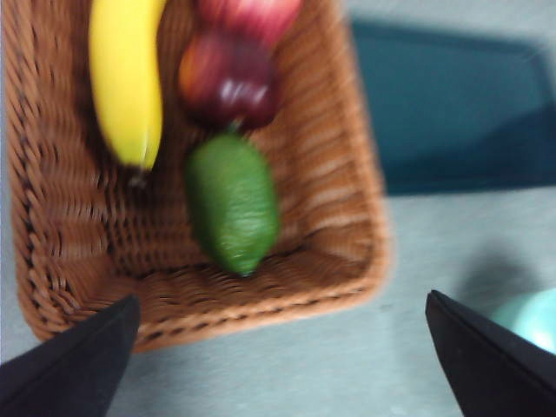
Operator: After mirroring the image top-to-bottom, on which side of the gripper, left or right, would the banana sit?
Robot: Left
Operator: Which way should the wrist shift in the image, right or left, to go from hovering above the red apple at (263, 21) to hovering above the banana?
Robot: Left
